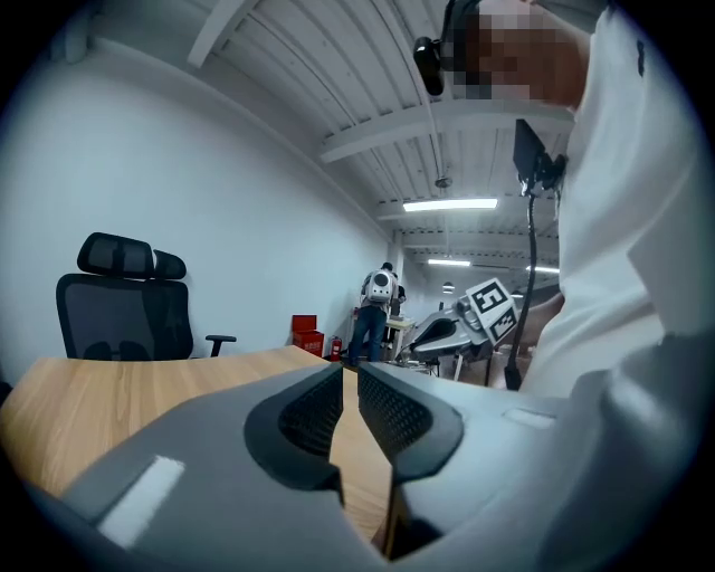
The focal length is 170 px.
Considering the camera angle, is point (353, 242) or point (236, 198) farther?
point (353, 242)

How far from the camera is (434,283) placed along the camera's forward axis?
12.931 ft

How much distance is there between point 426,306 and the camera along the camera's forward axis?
401.4cm

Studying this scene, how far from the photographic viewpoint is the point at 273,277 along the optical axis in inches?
51.17

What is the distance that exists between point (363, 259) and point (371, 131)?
1.63 meters

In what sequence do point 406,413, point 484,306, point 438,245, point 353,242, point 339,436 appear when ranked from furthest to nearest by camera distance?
1. point 438,245
2. point 353,242
3. point 339,436
4. point 484,306
5. point 406,413

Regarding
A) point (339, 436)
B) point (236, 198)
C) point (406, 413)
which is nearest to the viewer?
point (406, 413)

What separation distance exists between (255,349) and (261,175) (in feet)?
4.49

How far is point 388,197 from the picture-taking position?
2.18m

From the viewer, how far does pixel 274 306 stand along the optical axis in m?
1.34

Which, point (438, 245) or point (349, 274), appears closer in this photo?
point (349, 274)

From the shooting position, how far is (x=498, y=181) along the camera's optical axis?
1.35 meters

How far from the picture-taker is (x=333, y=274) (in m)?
1.92

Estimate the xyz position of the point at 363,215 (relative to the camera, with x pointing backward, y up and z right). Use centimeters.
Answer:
(-218.4, 93.5, 11.3)

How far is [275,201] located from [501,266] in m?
4.60

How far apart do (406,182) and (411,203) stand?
0.47 metres

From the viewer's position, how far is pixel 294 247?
4.699 feet

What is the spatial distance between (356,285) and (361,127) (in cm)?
182.8

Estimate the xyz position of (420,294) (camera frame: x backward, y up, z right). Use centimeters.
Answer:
(-405.1, -26.0, 163.2)

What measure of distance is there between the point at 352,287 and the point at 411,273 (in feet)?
7.59

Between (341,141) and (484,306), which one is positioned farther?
(341,141)

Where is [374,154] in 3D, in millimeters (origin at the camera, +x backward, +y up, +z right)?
(-1445, 1298, 196)

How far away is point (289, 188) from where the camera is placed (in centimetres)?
128.4
